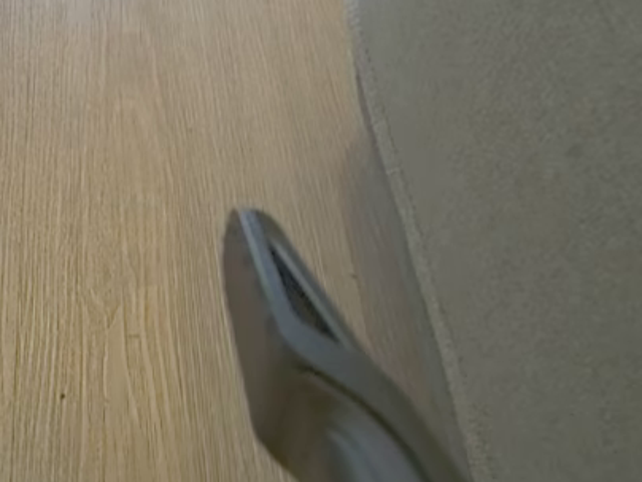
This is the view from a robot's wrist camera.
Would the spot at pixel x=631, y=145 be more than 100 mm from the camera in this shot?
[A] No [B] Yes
[B]

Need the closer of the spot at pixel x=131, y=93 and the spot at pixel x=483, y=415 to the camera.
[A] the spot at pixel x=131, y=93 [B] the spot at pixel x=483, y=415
[B]

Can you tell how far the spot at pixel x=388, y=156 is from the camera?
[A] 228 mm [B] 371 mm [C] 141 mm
[B]

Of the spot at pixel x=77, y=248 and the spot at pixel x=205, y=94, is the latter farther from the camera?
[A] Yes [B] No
[A]

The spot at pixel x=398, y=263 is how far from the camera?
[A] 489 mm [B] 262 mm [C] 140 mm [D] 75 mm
[A]

